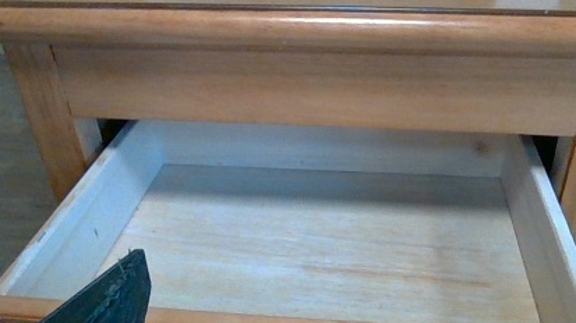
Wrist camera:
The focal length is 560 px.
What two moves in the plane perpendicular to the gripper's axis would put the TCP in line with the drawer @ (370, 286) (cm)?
right by 2.7 cm, down by 23.7 cm
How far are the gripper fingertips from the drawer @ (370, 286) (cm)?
approximately 33.3 cm
